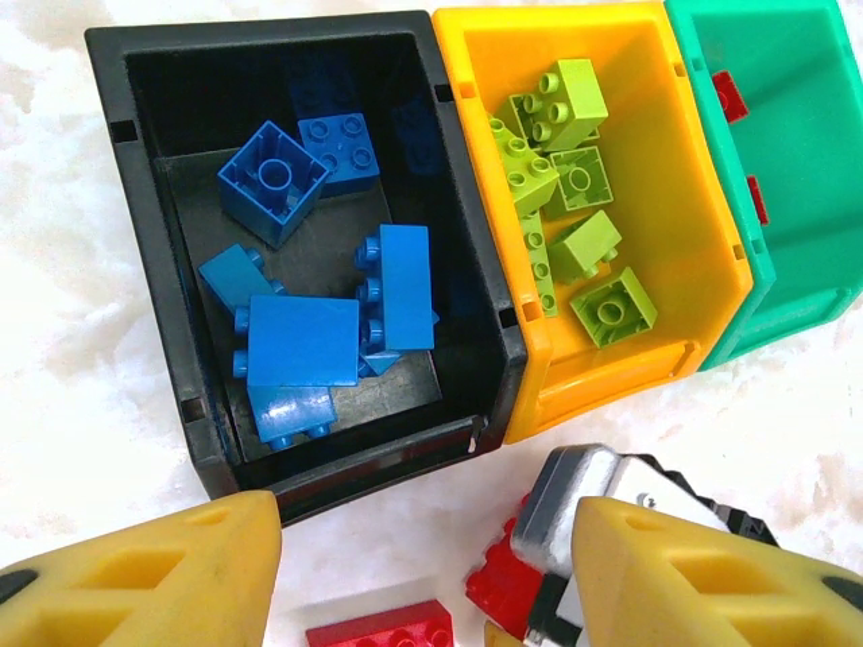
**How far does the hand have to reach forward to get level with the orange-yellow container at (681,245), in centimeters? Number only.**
18.2

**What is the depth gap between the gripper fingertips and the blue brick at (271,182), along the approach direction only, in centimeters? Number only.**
15.4

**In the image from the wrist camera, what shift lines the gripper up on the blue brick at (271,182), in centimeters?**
6.4 to the left, 3.0 up

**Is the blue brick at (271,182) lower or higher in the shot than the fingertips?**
higher

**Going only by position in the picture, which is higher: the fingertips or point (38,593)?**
the fingertips

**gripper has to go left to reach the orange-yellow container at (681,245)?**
nope

